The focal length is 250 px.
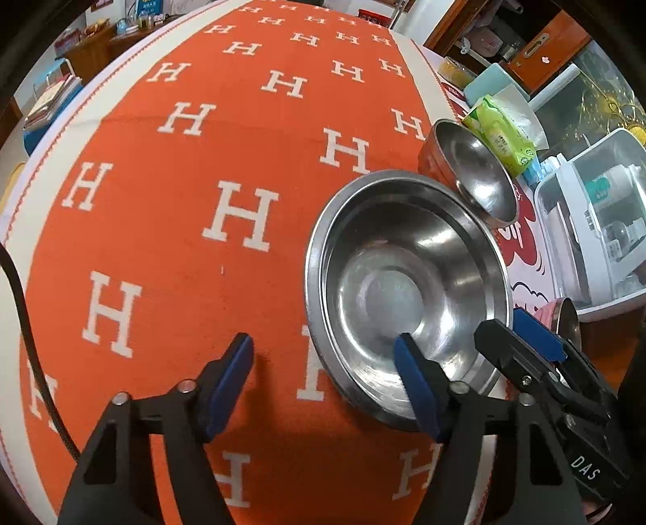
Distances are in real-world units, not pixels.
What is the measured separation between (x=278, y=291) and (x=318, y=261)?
0.166 ft

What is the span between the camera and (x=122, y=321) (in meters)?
0.114

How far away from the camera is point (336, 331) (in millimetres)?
142

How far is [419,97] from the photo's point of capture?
280 millimetres

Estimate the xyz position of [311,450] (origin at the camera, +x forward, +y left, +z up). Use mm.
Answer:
(126, 7, -109)

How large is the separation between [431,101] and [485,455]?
0.465 meters

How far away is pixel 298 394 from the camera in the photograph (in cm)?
13.5

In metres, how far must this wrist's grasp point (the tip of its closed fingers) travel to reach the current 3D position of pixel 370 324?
0.042

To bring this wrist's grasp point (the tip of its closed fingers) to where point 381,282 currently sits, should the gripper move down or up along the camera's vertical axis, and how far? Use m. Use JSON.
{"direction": "up", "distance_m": 0.029}

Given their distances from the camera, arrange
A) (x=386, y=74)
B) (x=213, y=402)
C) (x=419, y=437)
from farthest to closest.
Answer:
(x=386, y=74), (x=419, y=437), (x=213, y=402)

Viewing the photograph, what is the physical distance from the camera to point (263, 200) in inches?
6.38

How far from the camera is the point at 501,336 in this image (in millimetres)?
94

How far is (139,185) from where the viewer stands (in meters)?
0.138

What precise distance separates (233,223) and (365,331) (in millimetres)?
110

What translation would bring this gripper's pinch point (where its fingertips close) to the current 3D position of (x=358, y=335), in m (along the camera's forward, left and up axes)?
(0.022, -0.023, -0.004)

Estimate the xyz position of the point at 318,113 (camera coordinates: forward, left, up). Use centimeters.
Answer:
(20.4, 0.4, 15.5)

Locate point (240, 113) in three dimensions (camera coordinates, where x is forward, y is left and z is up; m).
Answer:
(0.180, 0.072, 0.144)

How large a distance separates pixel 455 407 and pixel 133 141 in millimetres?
269

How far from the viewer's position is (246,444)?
117 mm

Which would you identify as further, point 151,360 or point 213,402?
point 151,360

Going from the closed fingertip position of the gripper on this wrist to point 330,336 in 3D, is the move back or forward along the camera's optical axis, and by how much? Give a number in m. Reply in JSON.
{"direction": "back", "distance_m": 0.030}

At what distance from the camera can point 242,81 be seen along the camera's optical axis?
0.632 ft

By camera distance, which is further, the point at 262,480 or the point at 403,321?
the point at 403,321

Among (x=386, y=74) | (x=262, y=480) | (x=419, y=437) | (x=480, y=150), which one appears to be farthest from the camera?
(x=386, y=74)

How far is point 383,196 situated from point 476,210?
76 millimetres

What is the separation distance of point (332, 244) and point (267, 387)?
89 mm
